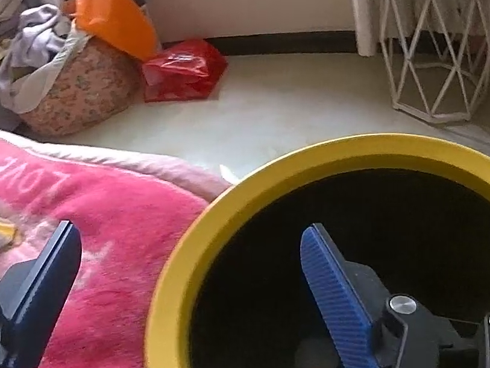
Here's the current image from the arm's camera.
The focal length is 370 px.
Q1. How far is the yellow bin at pixel (453, 230) located from the red bag at pixel (185, 72)?
A. 130 cm
B. 72 cm
A1. A

Q2. Before I do anything, I need to know how wide the red bag at pixel (185, 72) is.
A. 36 cm
B. 20 cm
C. 12 cm
A2. A

Q3. What's the camera depth reading for the red bag at pixel (185, 72)?
A. 146 cm
B. 302 cm
A3. A

